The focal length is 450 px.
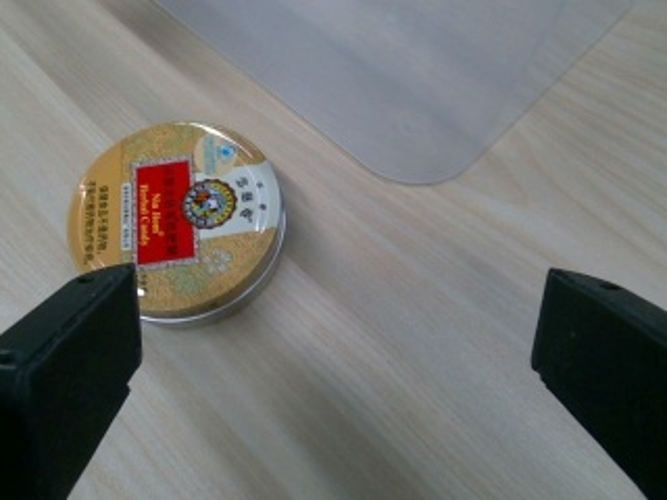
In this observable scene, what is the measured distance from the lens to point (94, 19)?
0.672 feet

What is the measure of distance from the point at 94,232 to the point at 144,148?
0.03 metres

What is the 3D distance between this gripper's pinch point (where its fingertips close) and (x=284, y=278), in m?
0.05

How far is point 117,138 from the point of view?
179mm

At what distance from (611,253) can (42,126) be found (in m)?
0.23

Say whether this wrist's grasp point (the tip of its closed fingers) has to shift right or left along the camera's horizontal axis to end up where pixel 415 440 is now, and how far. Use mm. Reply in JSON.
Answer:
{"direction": "right", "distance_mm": 27}

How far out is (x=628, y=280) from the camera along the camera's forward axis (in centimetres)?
16.7

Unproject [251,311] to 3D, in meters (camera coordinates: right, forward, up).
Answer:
(-0.029, 0.154, -0.021)

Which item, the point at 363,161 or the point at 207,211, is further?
the point at 363,161

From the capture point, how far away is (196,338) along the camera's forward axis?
14.9cm

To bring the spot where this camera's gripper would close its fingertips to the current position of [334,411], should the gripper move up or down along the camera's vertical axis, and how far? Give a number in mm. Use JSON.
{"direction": "down", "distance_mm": 42}

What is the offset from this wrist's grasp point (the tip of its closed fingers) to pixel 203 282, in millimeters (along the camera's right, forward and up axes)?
(-37, 20, -1)

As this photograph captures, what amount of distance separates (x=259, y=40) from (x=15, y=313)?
0.498 feet

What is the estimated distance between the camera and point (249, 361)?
14.7 centimetres

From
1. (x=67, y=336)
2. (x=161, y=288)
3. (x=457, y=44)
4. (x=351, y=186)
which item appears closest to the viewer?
(x=67, y=336)

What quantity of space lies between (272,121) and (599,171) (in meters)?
0.13

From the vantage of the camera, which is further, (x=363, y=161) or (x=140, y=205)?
(x=363, y=161)

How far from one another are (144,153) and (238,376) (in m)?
0.08

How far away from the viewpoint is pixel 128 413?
13.8cm

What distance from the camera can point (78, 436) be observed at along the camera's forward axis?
0.218 feet

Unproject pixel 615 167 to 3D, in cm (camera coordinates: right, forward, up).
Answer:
(10.9, 18.6, 3.2)

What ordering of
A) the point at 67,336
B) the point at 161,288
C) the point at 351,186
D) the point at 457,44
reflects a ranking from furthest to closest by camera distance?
the point at 457,44, the point at 351,186, the point at 161,288, the point at 67,336

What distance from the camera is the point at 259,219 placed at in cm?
14.2

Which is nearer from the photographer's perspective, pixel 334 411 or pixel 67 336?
pixel 67 336

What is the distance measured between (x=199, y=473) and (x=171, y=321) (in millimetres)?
47

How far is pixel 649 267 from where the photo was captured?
169 mm

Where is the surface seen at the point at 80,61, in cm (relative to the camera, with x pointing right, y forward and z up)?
(-11.5, 19.5, 8.6)
